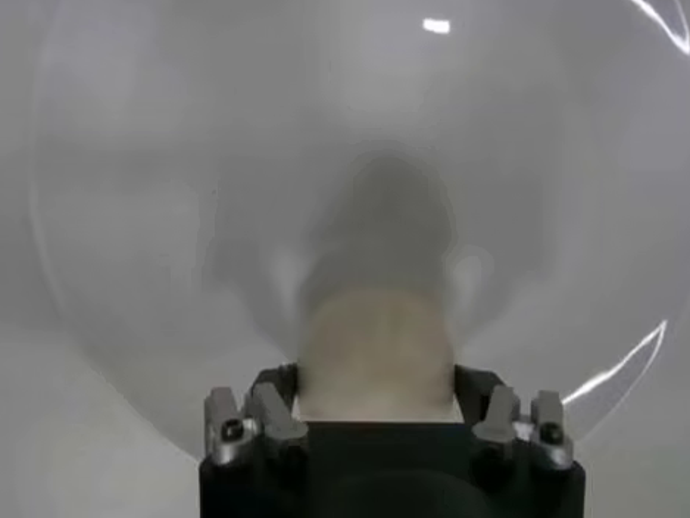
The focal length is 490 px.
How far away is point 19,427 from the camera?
0.239 metres

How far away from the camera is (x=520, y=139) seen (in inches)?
9.65

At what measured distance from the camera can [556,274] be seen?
0.827 feet

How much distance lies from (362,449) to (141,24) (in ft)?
0.664

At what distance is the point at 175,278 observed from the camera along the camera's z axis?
0.777ft

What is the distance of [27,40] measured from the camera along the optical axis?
23.1cm

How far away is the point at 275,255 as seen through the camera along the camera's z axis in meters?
0.242

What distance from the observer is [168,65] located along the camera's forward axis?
22.6 centimetres

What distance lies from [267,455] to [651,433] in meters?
0.229

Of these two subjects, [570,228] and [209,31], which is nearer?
[209,31]

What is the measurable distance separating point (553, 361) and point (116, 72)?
25.4cm

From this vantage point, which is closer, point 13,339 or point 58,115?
point 58,115

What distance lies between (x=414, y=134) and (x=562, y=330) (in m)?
0.128

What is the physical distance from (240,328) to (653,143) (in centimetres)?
22.8

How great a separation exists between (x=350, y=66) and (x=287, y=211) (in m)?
0.076

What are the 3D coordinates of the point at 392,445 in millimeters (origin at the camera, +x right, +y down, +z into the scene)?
(15, 58, 152)

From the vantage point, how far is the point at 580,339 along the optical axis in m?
0.253

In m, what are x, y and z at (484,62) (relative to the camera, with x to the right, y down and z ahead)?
(0.069, -0.097, 0.241)

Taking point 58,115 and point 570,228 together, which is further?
point 570,228

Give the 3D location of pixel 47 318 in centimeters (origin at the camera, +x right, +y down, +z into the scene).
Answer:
(-14.5, 2.9, 23.8)

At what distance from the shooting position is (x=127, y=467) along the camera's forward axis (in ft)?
0.800
